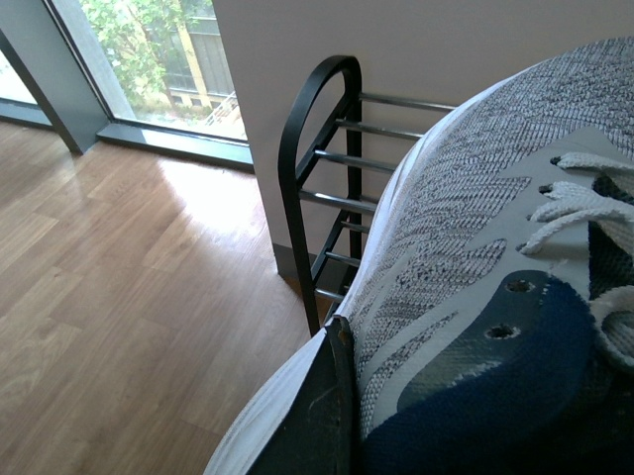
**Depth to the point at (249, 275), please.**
103.4 centimetres

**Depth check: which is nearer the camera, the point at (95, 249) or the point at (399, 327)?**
The point at (399, 327)

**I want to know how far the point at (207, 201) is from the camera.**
124.8 centimetres

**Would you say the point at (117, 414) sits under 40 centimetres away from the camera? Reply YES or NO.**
NO

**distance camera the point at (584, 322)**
6.2 centimetres

